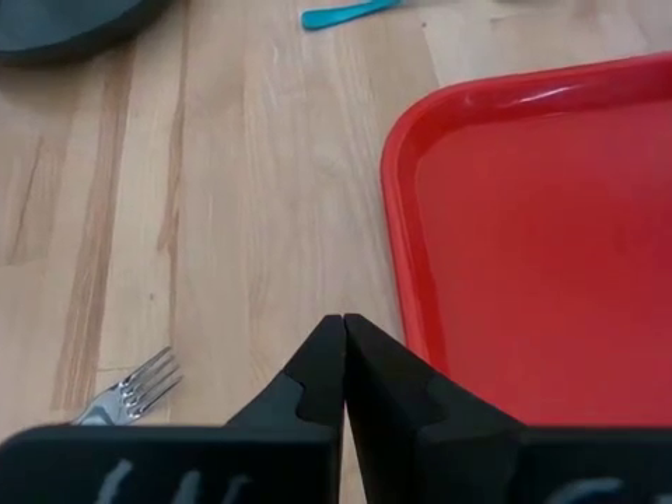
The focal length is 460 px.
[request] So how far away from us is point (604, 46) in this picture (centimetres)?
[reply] 32.6 cm
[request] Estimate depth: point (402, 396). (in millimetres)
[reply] 66 mm
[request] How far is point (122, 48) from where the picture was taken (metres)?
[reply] 0.371 m
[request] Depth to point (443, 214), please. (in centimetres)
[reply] 27.9 cm
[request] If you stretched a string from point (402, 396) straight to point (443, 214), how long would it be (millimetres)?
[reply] 224 mm
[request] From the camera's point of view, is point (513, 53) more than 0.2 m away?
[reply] yes
